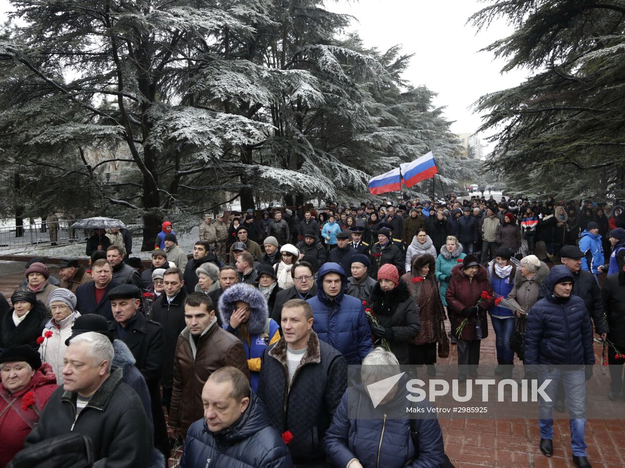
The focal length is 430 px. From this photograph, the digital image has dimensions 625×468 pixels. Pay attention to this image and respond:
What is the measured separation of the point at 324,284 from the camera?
4.10 metres

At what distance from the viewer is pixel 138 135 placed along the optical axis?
21899 mm

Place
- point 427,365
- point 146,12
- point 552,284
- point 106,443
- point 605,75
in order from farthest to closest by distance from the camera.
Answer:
point 146,12
point 605,75
point 427,365
point 552,284
point 106,443

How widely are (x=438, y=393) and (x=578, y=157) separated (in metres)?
7.71

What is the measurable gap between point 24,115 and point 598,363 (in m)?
15.7

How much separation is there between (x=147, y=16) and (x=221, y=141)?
4196mm

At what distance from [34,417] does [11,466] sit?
1194mm

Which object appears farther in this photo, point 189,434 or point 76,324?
point 76,324

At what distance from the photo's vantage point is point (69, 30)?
1433cm

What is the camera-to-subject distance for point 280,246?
1342 centimetres

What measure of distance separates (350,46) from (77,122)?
14844mm

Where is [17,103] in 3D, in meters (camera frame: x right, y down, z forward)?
(-9.79, -4.35, 14.60)

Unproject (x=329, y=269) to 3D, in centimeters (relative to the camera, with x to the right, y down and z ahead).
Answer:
(17, 34, 416)

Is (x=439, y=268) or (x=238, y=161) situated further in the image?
(x=238, y=161)

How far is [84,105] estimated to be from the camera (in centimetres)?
1440

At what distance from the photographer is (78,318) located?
3138 mm

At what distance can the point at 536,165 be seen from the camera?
1199 cm

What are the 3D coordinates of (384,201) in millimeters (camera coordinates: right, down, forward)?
(4288, -1920, 25765)

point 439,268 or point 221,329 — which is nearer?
point 221,329

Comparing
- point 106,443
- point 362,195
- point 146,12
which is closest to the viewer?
point 106,443

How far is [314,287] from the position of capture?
540 cm

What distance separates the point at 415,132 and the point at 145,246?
2169 cm

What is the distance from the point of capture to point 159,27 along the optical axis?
45.7 feet
